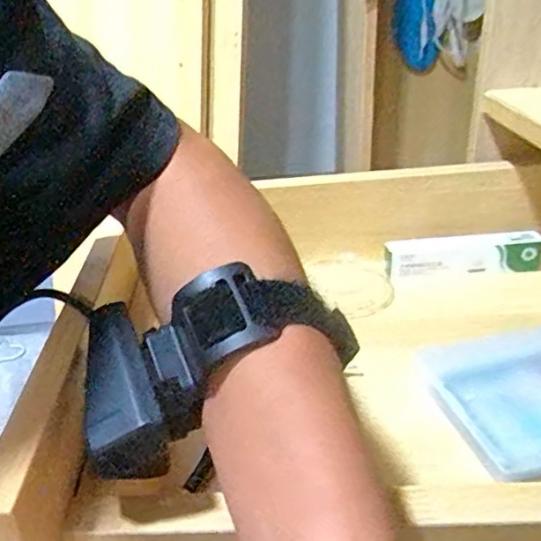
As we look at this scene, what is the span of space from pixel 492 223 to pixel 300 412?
392mm

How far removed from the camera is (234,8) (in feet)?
2.724

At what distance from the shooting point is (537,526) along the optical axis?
0.224 metres

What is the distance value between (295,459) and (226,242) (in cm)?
9.7

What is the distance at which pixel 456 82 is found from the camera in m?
1.080

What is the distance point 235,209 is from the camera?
0.857ft

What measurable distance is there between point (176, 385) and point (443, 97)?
0.961m

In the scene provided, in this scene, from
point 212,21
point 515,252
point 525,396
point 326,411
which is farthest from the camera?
point 212,21

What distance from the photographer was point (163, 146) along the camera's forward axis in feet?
0.892

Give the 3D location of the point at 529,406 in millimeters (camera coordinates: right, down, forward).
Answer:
(146, 79, 364)

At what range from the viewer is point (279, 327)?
212 millimetres

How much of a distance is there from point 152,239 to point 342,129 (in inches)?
32.34

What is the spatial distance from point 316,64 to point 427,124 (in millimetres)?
261

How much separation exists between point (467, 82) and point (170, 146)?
0.923 metres

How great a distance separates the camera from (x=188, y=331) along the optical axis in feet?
0.729

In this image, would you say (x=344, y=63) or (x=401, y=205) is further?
(x=344, y=63)

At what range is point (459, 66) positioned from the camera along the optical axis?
3.481ft

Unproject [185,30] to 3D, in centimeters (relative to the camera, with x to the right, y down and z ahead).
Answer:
(-12.9, -35.8, 87.8)

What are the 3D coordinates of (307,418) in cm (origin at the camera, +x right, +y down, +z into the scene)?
(1.1, 4.8, 19.3)

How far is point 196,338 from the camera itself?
219 mm

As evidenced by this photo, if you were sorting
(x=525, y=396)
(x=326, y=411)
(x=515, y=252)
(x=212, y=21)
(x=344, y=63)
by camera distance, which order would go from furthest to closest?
(x=344, y=63)
(x=212, y=21)
(x=515, y=252)
(x=525, y=396)
(x=326, y=411)

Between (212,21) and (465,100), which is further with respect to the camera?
(465,100)
